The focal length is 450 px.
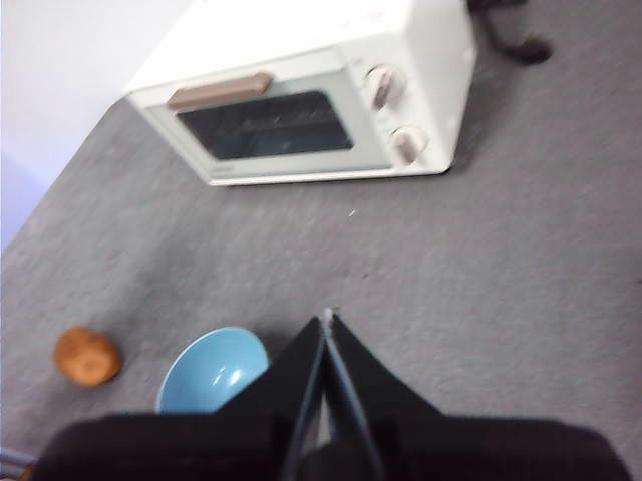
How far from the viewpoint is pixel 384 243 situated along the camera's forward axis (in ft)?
1.669

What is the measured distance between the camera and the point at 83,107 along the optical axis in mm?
1086

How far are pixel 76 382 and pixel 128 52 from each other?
2.708 feet

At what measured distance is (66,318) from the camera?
67.0cm

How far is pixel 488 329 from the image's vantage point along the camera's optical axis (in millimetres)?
404

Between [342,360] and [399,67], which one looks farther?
[399,67]

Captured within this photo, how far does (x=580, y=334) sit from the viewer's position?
37.0cm

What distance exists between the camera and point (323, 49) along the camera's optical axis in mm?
410

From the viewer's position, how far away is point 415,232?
0.500m

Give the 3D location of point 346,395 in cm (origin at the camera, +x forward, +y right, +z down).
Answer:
(9.0, 0.3, 3.1)

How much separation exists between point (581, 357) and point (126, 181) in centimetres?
78.0

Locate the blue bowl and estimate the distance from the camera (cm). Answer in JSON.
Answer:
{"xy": [213, 370], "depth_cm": 47.3}

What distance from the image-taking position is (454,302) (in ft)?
1.417

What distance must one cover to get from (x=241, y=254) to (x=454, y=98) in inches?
12.81

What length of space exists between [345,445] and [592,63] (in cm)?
60.0

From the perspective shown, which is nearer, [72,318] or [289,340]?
[289,340]

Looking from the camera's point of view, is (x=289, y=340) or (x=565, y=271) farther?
(x=289, y=340)

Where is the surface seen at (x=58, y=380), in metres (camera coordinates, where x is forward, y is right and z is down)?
(0.597, -0.355, 0.186)
